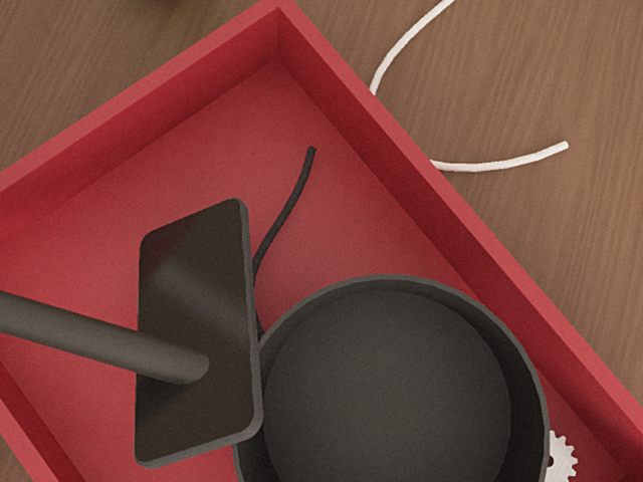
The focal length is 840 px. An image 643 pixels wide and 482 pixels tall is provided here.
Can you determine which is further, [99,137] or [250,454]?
[99,137]

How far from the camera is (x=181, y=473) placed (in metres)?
0.541

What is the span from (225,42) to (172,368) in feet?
0.715

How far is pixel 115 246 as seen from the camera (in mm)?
577

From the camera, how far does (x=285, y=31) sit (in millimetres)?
571

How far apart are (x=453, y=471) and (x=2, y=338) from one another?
306 millimetres

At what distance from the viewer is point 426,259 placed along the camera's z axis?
59.0 centimetres

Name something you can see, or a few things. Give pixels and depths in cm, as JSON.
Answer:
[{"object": "phone", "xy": [207, 318], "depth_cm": 47.4}]

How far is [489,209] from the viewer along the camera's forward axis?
0.606 meters

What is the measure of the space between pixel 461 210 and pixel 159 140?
22.2 centimetres

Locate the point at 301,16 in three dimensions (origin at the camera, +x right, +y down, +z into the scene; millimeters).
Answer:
(-13, -147, 553)

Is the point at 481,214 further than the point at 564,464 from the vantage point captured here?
Yes

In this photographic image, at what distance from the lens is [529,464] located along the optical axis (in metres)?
0.468

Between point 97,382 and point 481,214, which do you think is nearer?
point 97,382

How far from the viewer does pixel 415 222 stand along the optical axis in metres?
0.595

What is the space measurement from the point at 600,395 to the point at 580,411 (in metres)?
0.049

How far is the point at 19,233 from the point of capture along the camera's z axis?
0.575 m

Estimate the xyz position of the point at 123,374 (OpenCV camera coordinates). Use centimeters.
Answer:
(-13.1, 8.8, 55.5)
